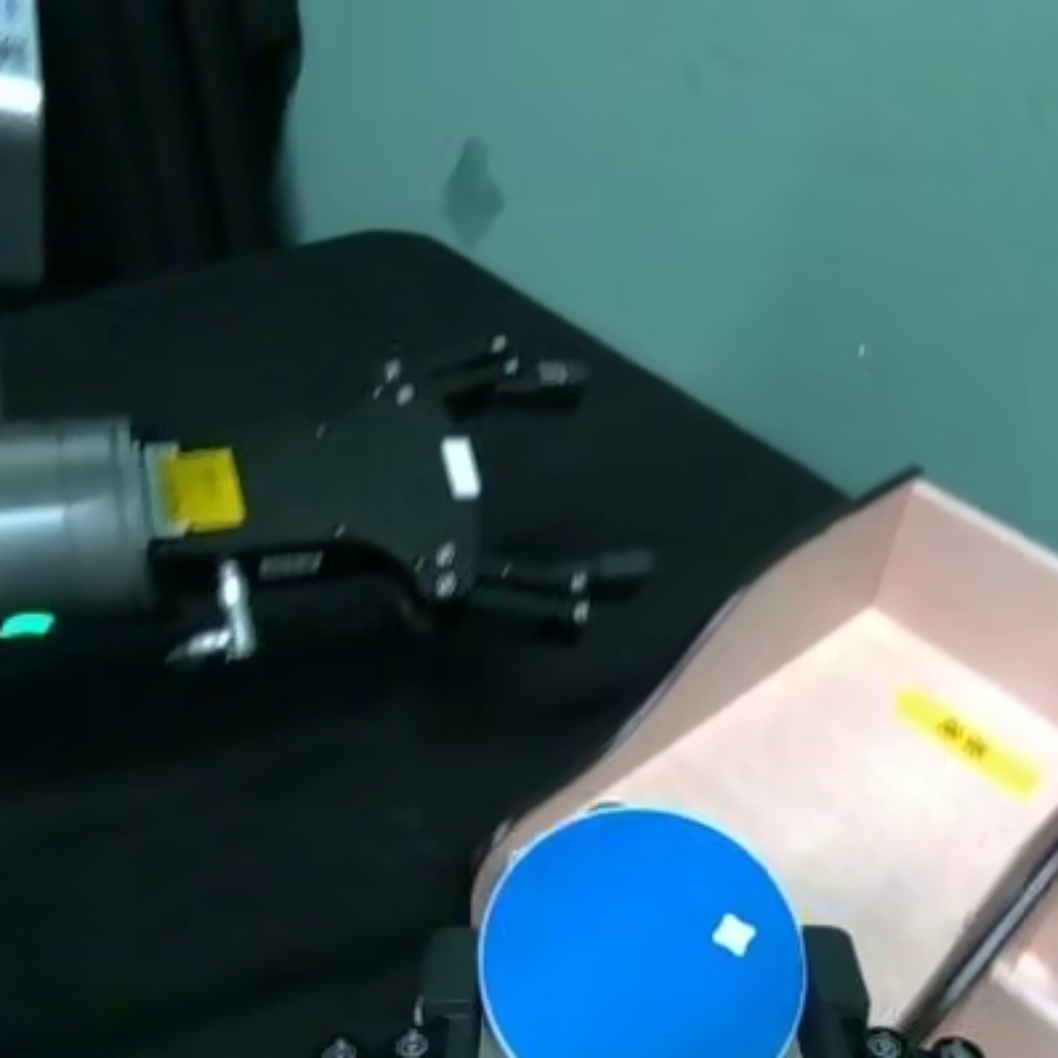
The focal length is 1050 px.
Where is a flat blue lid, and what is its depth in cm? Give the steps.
Location: (641, 968)
Opposite edges: (479, 967), (804, 967)
Size in the image = 804 - 479 = 325 px
True size: about 4.6 cm
Distance from the camera = focal length * true size / size in the image = 1050 * 4.6 / 325 = 14.9 cm
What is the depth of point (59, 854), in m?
0.371
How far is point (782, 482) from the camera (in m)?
0.586
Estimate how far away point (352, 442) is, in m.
0.320
